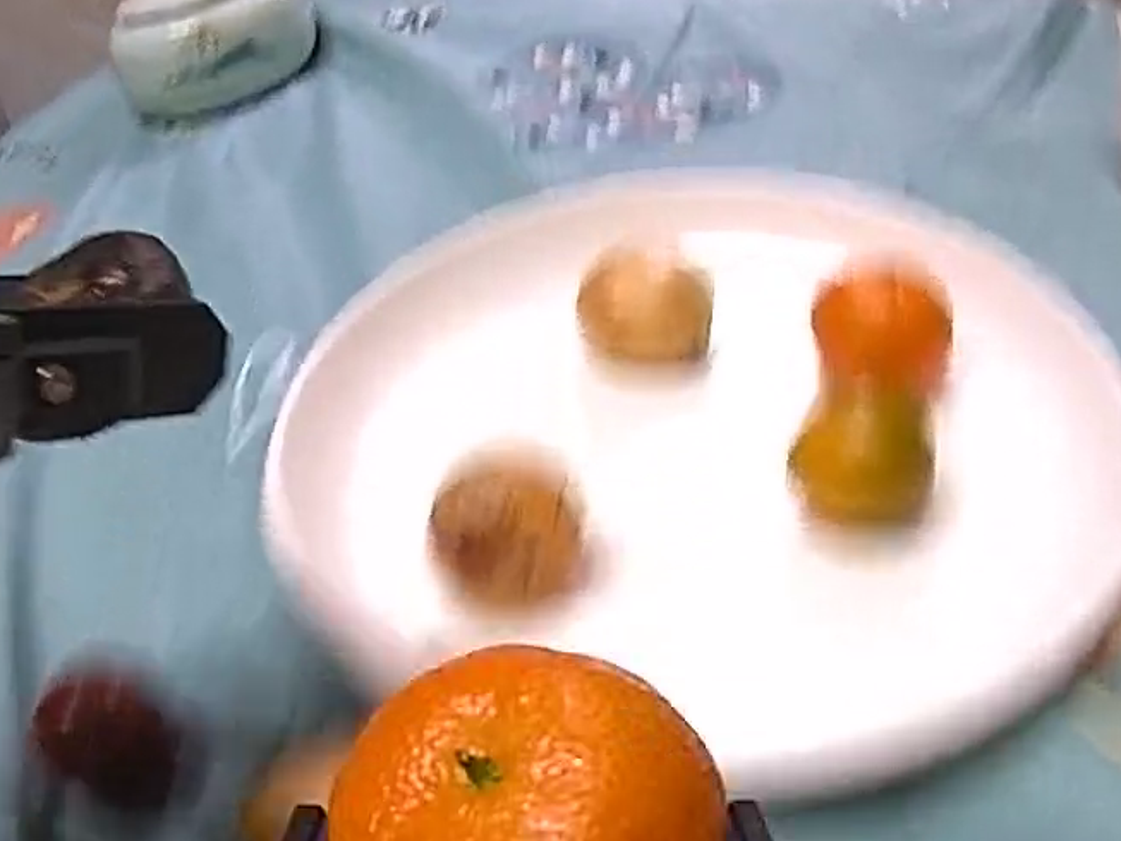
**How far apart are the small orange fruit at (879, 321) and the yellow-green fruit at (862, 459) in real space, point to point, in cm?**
6.2 cm

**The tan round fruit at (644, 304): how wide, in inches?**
1.8 in

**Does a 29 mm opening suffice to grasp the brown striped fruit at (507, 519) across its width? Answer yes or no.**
No

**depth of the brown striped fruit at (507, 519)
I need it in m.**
0.263 m

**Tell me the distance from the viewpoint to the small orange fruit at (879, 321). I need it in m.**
0.303 m

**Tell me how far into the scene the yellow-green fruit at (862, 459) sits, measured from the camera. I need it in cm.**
26.7 cm

